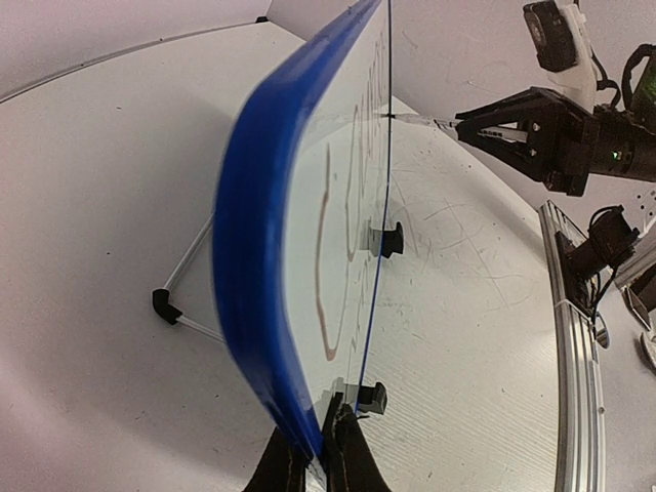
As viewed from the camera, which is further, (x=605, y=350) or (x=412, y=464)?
(x=605, y=350)

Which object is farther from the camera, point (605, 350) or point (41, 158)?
point (605, 350)

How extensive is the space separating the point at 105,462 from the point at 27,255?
147mm

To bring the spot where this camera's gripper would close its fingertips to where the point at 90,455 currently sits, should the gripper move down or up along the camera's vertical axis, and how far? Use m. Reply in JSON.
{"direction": "down", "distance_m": 0.068}

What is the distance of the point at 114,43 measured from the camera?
377 mm

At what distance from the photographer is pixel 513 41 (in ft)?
1.665

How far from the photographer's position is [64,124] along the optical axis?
26.3 centimetres

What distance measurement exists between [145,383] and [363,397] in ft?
0.447

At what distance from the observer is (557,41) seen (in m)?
0.181

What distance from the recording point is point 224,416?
18.9 cm

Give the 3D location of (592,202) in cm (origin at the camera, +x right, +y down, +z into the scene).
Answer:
(59.6, -8.1, 59.7)

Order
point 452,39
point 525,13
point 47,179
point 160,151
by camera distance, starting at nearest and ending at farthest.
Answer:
point 525,13 < point 47,179 < point 160,151 < point 452,39

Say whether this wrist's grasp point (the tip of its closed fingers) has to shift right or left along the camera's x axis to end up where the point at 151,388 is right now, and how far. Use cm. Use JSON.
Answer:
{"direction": "left", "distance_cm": 10.1}

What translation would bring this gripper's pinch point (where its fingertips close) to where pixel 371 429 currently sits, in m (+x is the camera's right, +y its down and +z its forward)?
(0.037, 0.084, 0.129)

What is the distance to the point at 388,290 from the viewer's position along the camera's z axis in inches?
12.27

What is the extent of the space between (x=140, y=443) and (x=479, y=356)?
0.992 feet

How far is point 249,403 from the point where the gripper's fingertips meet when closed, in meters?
0.127

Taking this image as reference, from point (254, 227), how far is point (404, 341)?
270 millimetres

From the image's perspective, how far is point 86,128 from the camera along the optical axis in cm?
27.2

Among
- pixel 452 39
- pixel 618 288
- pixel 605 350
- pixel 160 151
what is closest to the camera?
pixel 160 151

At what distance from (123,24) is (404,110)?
0.508 m

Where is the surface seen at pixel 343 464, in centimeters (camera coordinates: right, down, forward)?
(0.5, 4.7, 6.2)

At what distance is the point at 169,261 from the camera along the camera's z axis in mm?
235

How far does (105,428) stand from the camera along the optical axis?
15.2cm

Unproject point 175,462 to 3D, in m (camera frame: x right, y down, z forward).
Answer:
(-0.081, 0.127, 0.159)

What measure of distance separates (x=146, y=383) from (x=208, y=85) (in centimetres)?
35.4

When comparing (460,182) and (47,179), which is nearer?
(47,179)
